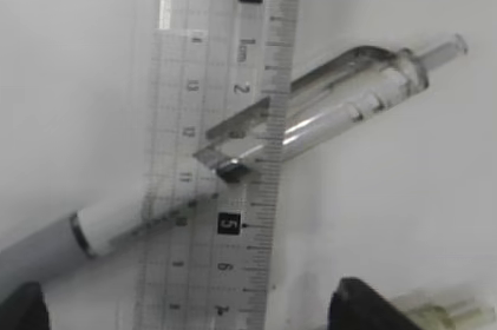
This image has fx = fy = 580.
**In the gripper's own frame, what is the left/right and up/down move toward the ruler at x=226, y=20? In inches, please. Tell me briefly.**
The gripper should go 0.4 in right and 2.0 in up.

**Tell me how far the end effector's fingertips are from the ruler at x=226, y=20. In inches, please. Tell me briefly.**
Roughly 2.5 in.

